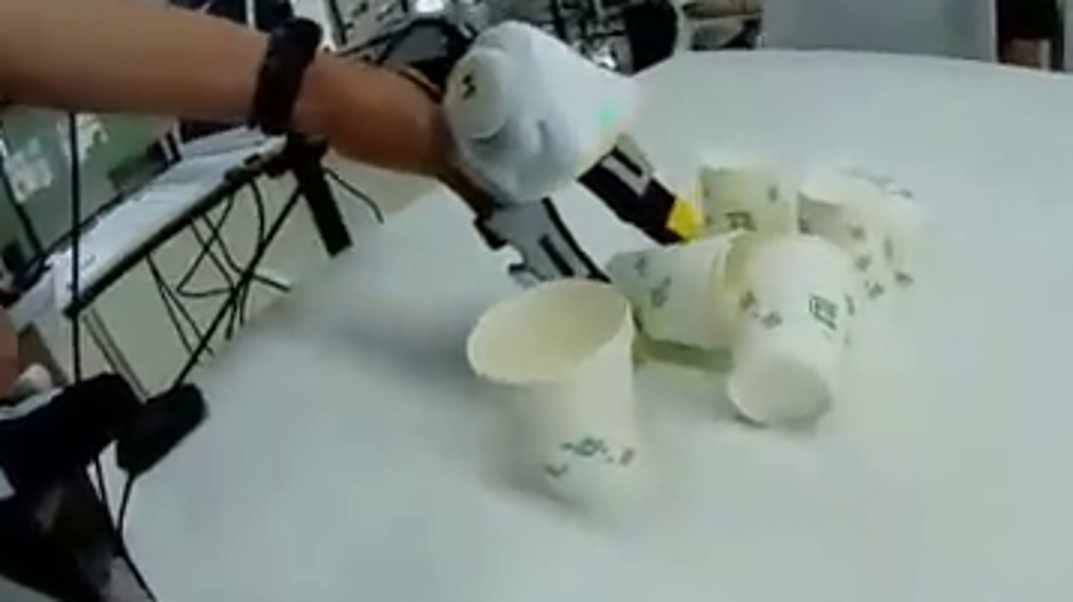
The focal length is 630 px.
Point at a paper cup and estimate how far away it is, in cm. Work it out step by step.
Position in the image: (555, 342)
Edge pixels: (548, 286), (559, 495)
Size in the image = √((559 − 548)² + (495 − 286)²) = 209 px
Physical size ≈ 9.9 cm
Depth = focal length × physical size ÷ size in the image = 630 × 9.9 ÷ 209 = 29.8 cm
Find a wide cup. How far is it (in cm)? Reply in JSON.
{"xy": [843, 208], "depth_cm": 32.7}
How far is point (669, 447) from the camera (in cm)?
32.0
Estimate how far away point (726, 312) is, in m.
0.336
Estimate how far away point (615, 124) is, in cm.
26.1
